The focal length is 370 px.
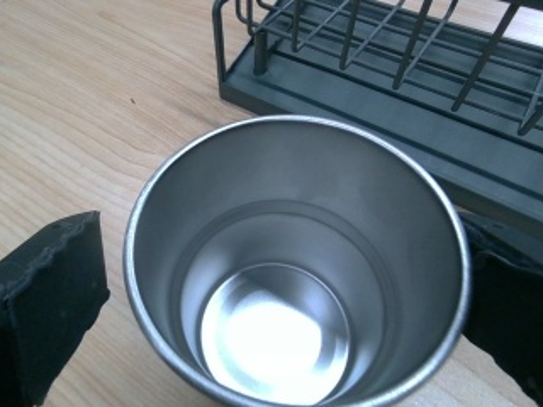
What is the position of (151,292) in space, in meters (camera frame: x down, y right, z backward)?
(0.020, -0.027, -0.082)

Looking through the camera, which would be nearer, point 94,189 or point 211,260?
point 211,260

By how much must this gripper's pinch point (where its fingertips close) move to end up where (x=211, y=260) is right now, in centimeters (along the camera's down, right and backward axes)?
(1.2, -1.9, -0.8)

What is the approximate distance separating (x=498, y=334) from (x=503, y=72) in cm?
17.2

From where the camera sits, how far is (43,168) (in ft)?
0.66

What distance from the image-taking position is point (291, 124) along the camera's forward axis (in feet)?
0.36

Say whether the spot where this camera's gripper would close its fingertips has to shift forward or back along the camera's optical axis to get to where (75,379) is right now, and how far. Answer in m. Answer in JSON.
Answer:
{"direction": "forward", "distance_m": 0.028}

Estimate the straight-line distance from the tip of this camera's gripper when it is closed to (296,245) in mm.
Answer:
19

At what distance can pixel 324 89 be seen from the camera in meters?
0.22

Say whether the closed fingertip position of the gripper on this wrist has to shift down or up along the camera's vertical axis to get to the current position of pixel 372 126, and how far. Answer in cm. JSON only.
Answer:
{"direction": "up", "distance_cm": 4.8}

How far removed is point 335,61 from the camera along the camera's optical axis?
0.22m

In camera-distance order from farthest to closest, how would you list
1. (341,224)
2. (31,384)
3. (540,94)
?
(540,94), (341,224), (31,384)

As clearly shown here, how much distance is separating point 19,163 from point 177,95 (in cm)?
10.4

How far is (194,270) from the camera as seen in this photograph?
0.11m

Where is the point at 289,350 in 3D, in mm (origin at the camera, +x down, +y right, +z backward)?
(48, 6, -122)

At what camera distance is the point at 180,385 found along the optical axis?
0.14m

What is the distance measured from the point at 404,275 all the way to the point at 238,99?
0.550 feet

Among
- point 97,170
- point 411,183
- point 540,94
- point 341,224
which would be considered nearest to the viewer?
point 411,183

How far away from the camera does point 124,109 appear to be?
0.23 metres

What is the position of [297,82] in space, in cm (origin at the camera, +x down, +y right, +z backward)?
(-7.2, 1.5, -22.0)

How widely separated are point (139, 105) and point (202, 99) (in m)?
0.04

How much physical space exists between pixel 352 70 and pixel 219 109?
0.08 metres

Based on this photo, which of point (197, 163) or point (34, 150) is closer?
point (197, 163)

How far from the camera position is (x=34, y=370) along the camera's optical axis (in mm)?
61

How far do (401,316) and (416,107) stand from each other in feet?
0.47

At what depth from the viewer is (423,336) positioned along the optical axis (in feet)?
0.26

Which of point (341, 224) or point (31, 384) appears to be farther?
point (341, 224)
